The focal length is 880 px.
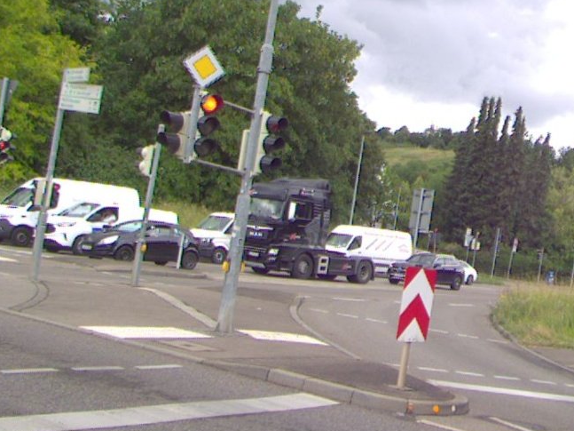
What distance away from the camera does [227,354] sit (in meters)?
10.9

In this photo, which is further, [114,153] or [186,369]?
[114,153]

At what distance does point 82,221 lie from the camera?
1269 inches

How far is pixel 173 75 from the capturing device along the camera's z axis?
58299 mm

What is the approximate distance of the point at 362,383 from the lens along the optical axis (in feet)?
29.4

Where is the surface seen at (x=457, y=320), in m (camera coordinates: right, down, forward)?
(4.55, 2.71, 23.08)

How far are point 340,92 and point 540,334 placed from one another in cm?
4444

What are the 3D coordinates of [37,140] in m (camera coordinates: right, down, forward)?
(-13.13, -3.84, 51.77)

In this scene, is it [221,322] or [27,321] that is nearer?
[27,321]

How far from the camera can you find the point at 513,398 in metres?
10.6

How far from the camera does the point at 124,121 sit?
2296 inches

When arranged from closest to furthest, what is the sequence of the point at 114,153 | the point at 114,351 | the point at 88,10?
the point at 114,351
the point at 114,153
the point at 88,10

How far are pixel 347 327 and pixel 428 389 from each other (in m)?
7.78

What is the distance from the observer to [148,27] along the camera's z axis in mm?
60416

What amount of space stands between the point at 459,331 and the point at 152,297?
7.41m

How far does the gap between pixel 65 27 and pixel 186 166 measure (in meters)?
16.7

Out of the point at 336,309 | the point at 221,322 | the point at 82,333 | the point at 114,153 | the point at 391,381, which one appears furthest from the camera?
the point at 114,153

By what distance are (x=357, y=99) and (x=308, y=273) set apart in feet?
102

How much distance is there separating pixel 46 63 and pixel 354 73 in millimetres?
21878

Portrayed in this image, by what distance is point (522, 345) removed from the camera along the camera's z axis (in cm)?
1951

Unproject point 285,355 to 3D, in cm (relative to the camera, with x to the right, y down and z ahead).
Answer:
(0, 171, 1130)

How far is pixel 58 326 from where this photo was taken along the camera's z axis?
39.1ft

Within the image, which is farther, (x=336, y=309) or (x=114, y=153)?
(x=114, y=153)
